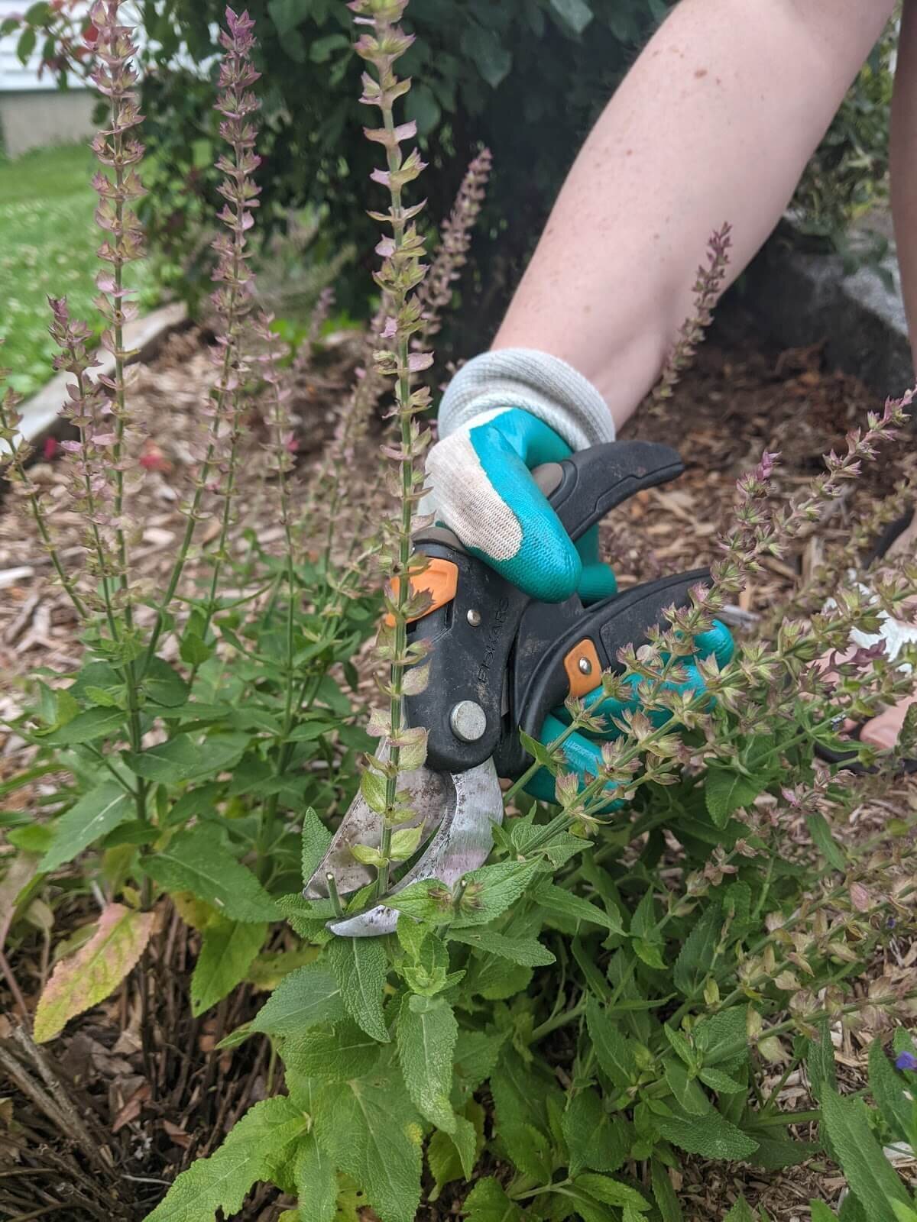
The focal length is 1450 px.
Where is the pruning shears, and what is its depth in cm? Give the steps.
Location: (498, 680)
Endpoints: (348, 936), (645, 441)
Size in the image = √((645 − 348)² + (936 − 441)²) = 577 px
Physical size ≈ 20.7 cm
Distance from the camera = focal length × physical size / size in the image = 1450 × 20.7 / 577 = 52.0 cm
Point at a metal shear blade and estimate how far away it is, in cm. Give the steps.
Location: (442, 853)
Endpoints: (307, 897), (498, 782)
Size in the image = √((498 − 307)² + (897 − 782)²) = 223 px
Physical size ≈ 7.4 cm
Distance from the camera = focal length × physical size / size in the image = 1450 × 7.4 / 223 = 48.1 cm
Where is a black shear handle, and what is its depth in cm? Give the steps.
Location: (503, 608)
Endpoints: (427, 757), (623, 441)
Size in the image = √((623 − 427)² + (757 − 441)²) = 372 px
Physical size ≈ 13.4 cm
Distance from the camera = focal length × physical size / size in the image = 1450 × 13.4 / 372 = 52.2 cm
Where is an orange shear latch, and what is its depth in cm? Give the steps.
Location: (432, 584)
Endpoints: (385, 623), (458, 566)
Size in the image = √((458 − 385)² + (623 − 566)²) = 93 px
Physical size ≈ 3.3 cm
Distance from the camera = focal length × physical size / size in the image = 1450 × 3.3 / 93 = 51.5 cm
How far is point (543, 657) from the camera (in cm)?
53.0
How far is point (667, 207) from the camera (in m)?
0.625
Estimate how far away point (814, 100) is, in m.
0.646
